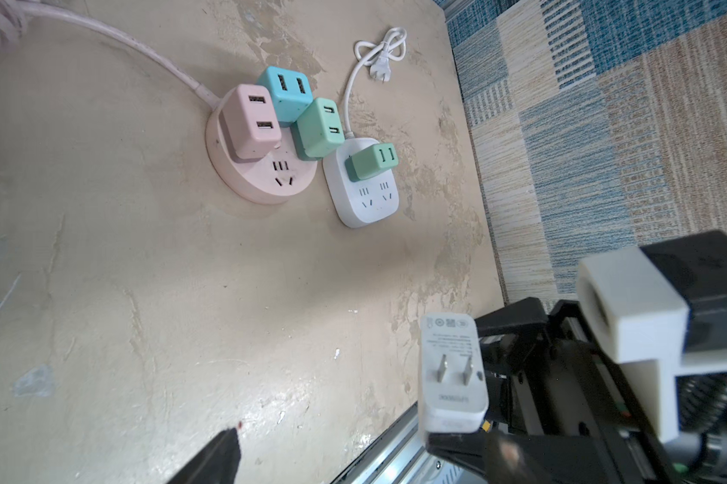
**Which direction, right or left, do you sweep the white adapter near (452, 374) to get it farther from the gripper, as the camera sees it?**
Right

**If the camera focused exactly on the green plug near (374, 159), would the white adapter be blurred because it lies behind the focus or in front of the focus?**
In front of the focus

